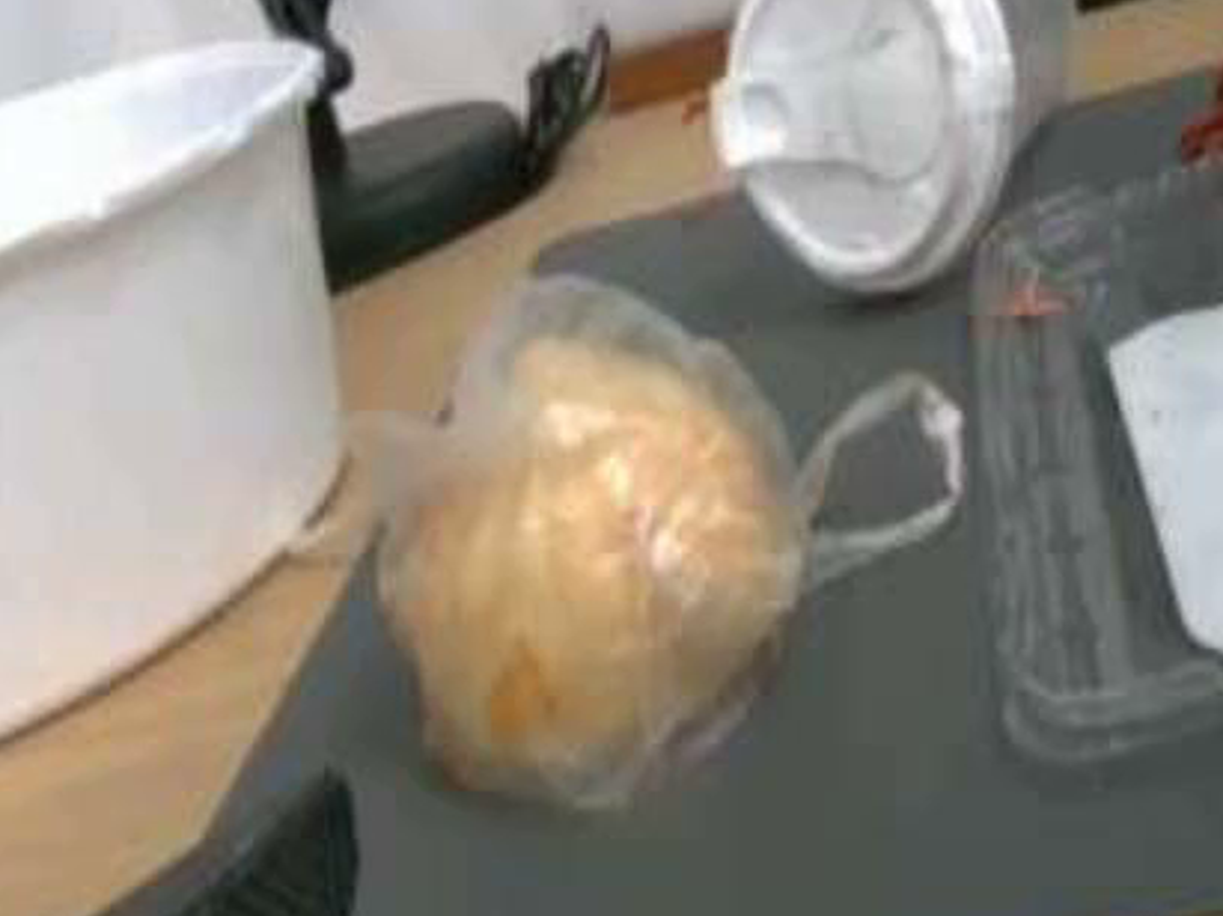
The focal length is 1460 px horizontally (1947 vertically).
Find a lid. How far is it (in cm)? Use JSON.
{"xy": [870, 63], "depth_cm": 41.6}
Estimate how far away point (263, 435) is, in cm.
40.3
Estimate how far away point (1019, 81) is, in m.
0.455
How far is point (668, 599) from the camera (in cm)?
28.0
